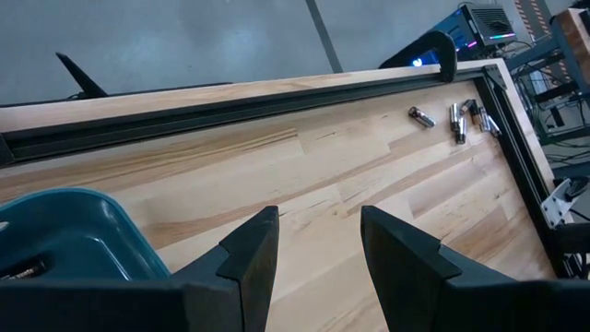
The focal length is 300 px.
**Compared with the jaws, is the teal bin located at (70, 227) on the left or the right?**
Left.

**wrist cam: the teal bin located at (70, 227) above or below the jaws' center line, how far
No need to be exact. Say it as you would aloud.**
Down six centimetres.

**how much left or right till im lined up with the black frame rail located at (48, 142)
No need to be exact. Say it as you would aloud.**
Left twenty centimetres.

